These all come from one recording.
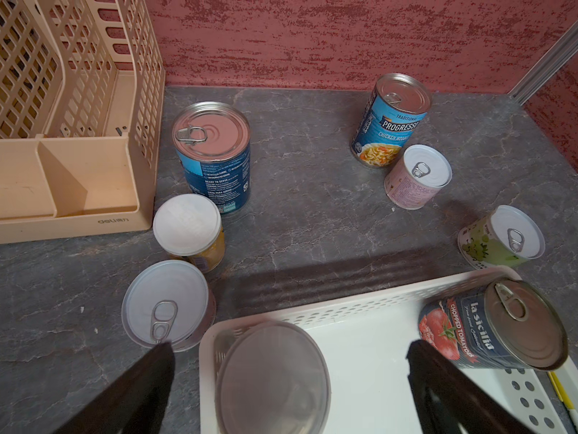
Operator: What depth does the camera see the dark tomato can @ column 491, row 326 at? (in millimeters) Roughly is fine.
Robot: Roughly 212 millimeters
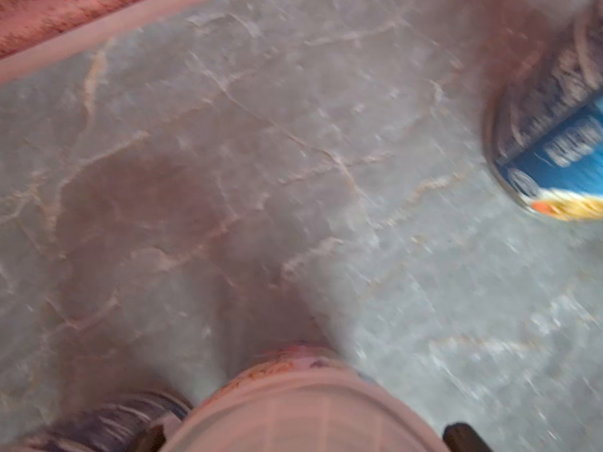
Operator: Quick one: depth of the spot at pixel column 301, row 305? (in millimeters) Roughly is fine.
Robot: Roughly 218 millimeters
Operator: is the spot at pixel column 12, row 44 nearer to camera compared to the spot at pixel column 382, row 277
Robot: No
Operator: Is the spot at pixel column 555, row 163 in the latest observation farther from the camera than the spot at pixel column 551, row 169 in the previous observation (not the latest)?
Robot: No
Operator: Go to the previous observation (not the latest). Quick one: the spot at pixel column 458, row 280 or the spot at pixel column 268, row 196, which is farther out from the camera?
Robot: The spot at pixel column 268, row 196
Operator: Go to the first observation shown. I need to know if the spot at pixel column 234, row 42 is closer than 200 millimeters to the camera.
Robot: No
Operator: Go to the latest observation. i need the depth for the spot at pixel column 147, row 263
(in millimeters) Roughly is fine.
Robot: Roughly 227 millimeters
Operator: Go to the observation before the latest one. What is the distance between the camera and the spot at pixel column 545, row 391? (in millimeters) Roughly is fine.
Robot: Roughly 256 millimeters
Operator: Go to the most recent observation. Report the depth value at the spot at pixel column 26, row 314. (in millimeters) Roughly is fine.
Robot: Roughly 227 millimeters
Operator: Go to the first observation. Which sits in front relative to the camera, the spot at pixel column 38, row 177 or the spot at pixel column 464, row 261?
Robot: The spot at pixel column 38, row 177
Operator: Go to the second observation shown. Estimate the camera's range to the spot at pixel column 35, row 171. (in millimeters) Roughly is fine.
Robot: Roughly 239 millimeters
